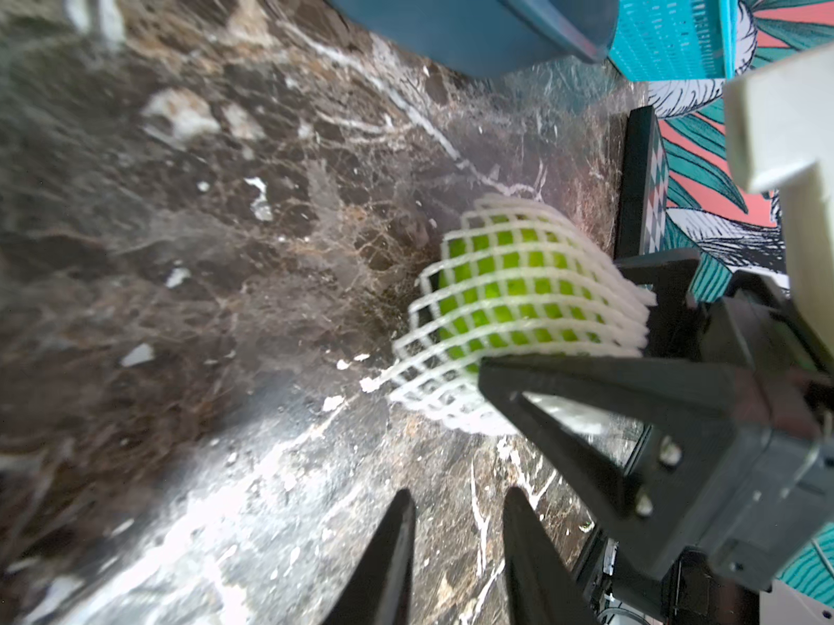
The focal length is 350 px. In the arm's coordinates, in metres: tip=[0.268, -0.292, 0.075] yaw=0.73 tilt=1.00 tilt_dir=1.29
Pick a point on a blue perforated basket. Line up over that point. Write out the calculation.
Blue perforated basket: pixel (674, 40)
Spot straight below the gripper: (328, 451)
Offset right in the image ≈ 0.282 m
Offset up in the image ≈ 0.263 m
Image right, in the arm's axes = (cos(yaw), sin(yaw)) = (cos(0.73), sin(0.73)) = (0.745, 0.667)
Image up, in the arm's axes = (-sin(yaw), cos(yaw)) = (-0.667, 0.745)
Move = offset right * image right + offset up * image up = 0.282 * (0.745, 0.667) + 0.263 * (-0.667, 0.745) = (0.035, 0.384) m
Target = tip + move = (0.268, -0.292) + (0.035, 0.384) = (0.303, 0.092) m
Length of the move = sqrt(0.035^2 + 0.384^2) = 0.386 m
Lined up before moving (within 0.02 m)? 0.386 >= 0.02, so no
